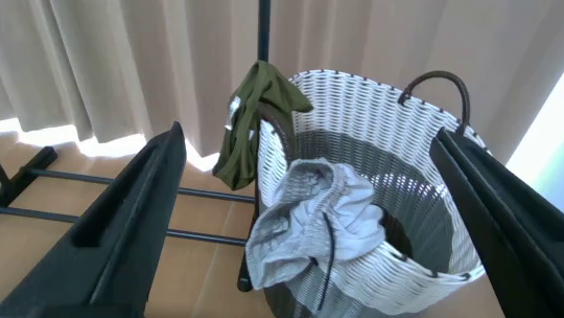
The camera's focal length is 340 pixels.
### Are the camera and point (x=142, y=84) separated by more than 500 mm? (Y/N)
Y

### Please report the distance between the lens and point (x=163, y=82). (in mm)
roughly 980 mm

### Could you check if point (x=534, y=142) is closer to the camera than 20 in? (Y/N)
N

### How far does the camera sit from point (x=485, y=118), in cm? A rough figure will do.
roughly 95 cm

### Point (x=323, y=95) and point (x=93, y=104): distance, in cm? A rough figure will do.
roughly 71 cm

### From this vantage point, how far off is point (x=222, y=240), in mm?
roughly 822 mm

